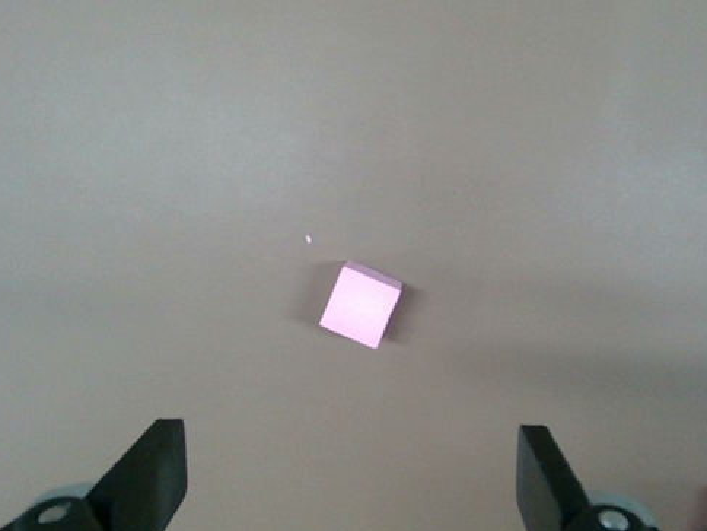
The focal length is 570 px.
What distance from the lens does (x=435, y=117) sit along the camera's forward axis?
1.905ft

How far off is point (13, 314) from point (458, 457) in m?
0.51

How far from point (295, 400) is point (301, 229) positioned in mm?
185

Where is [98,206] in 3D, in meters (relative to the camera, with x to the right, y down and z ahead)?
(-0.273, -0.064, 0.618)

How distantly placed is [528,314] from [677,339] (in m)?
0.16

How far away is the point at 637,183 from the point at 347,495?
458mm

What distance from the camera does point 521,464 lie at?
5.72 inches

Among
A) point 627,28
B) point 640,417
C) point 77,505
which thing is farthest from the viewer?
point 640,417

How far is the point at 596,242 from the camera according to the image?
0.58 meters

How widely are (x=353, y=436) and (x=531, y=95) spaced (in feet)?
1.35

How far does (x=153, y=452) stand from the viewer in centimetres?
13.7

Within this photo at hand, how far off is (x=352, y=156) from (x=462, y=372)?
25.9cm

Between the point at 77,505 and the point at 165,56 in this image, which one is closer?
the point at 77,505

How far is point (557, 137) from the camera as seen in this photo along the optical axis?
573 mm

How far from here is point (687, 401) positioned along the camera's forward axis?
59.1 centimetres

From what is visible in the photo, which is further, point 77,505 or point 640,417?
point 640,417

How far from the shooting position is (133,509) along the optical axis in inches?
5.00

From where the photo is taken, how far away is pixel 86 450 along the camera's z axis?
648 mm

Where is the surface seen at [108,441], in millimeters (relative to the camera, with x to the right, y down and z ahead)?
(-269, 193, 645)

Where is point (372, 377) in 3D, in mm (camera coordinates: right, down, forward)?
(21, 119, 614)

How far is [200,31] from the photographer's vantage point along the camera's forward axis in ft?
1.94

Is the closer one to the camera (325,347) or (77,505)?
(77,505)

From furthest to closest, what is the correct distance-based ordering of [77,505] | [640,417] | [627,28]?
[640,417] → [627,28] → [77,505]
